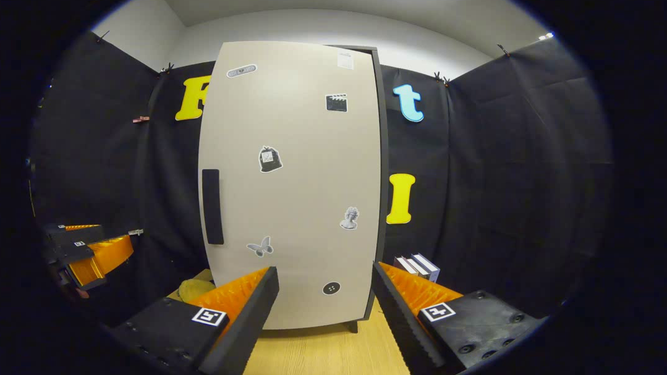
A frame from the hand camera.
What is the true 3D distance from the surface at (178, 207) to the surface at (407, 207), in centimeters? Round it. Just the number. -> 121
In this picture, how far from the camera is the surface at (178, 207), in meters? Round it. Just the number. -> 0.76
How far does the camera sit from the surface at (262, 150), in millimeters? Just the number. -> 316
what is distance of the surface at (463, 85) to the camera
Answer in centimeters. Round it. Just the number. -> 86
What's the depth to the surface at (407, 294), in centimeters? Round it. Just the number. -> 10
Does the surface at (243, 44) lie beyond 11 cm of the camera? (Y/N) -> Y
